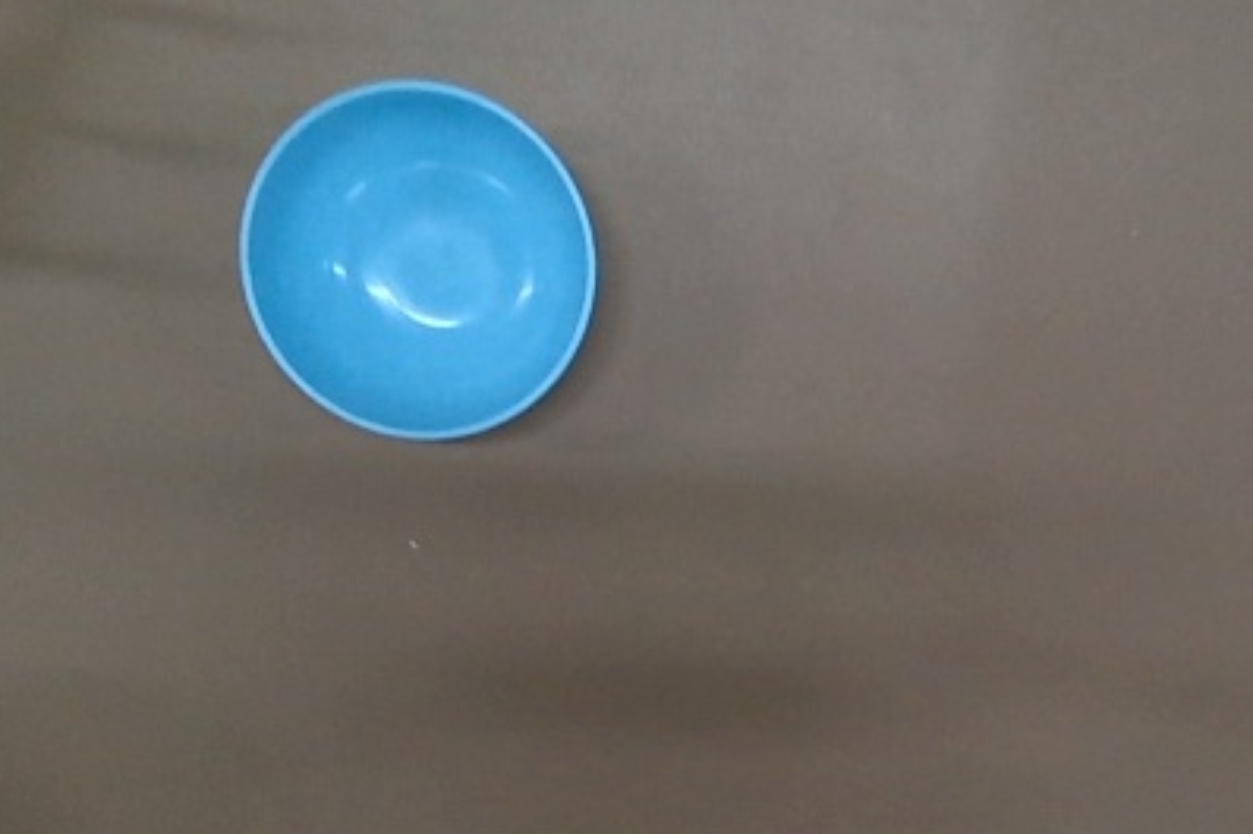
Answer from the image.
Camera stays still; the blue bowl near (417, 247) moves. Right or left to be horizontally centred?
A. right B. left
-> A.
Hey, can you tell me if the blue bowl near (417, 247) is narrower than 10 centimeters?
A. Yes B. No
-> B.
